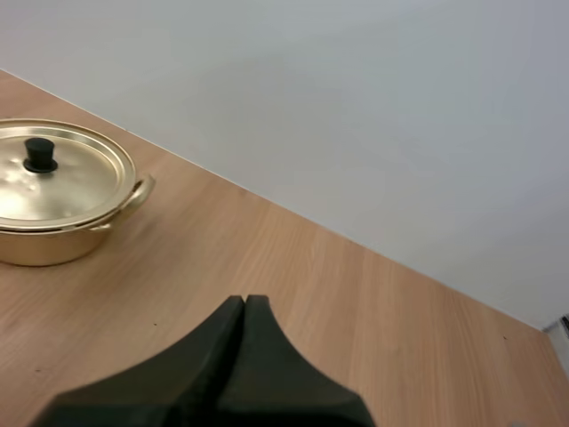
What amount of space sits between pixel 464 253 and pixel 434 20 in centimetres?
32.3

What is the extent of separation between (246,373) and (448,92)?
1.394ft

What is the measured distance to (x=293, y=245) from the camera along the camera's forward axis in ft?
1.608

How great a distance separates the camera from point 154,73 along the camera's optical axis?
0.479 meters

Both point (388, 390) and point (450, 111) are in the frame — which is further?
point (450, 111)

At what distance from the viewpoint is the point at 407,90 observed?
1.339 feet

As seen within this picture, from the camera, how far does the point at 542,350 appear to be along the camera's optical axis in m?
0.517

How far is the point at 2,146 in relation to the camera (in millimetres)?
336

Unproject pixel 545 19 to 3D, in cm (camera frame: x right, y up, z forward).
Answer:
(25.8, 19.7, 34.1)

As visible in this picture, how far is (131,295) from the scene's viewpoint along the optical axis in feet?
1.140

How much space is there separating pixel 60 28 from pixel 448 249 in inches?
25.30

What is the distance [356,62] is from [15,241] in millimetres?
392

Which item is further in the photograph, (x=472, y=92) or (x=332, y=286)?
(x=332, y=286)

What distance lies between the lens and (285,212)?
54.0cm

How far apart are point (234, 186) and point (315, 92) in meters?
0.193

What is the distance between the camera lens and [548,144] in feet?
1.320

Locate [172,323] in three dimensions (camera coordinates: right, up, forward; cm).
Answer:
(-11.3, -10.6, 34.2)

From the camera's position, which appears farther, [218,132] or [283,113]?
[218,132]

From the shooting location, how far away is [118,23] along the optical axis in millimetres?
452

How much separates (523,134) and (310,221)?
29.9 centimetres

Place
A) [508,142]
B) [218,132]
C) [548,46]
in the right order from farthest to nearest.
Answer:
[218,132], [508,142], [548,46]

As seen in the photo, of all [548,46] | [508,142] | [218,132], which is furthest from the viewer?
[218,132]

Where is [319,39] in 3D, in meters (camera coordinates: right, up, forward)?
(0.039, 0.208, 0.402)
